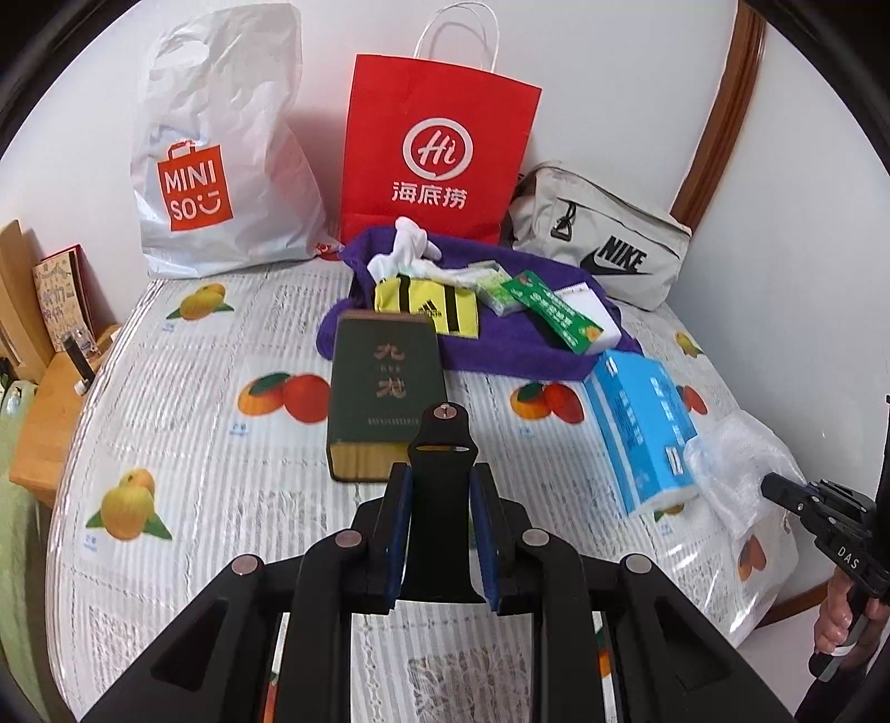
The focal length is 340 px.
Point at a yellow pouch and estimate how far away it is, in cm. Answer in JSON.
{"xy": [452, 310], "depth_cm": 33.9}
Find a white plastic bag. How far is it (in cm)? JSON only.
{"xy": [223, 182], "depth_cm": 24.4}
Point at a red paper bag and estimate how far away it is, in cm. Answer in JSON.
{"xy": [437, 137], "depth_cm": 33.0}
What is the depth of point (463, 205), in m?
0.408
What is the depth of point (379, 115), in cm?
30.1
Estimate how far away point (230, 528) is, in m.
0.190
